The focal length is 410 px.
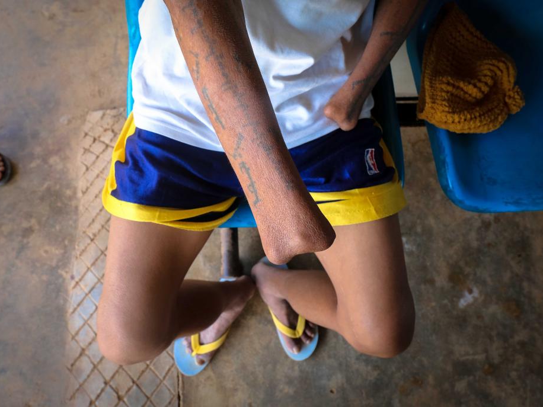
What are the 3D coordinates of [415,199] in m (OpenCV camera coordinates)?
(0.49, -0.01, 1.41)

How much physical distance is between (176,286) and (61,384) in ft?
2.34

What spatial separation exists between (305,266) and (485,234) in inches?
23.7

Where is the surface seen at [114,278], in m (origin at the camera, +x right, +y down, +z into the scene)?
(-0.30, 0.14, 0.78)

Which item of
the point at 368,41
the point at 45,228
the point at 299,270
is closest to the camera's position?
the point at 368,41

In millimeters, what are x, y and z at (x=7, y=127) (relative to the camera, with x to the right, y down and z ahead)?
(-994, -288, 1524)

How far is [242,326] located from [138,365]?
333 millimetres

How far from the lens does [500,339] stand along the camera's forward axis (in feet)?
4.19

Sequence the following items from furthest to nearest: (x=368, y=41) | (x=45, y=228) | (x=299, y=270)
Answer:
(x=45, y=228) > (x=299, y=270) > (x=368, y=41)

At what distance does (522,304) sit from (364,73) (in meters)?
1.01

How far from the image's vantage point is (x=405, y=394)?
4.06ft

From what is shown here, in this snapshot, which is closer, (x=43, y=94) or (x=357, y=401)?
(x=357, y=401)

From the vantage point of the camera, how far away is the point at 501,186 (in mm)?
825

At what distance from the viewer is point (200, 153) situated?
0.76m

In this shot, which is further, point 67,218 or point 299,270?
point 67,218

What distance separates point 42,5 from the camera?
168cm

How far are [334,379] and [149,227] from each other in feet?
2.64

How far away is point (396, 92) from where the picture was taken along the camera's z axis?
132 cm

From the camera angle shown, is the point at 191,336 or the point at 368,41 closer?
the point at 368,41

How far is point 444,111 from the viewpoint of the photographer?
77cm

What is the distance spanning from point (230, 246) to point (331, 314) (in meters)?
0.44

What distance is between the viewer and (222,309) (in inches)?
43.9

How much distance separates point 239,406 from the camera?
48.3 inches
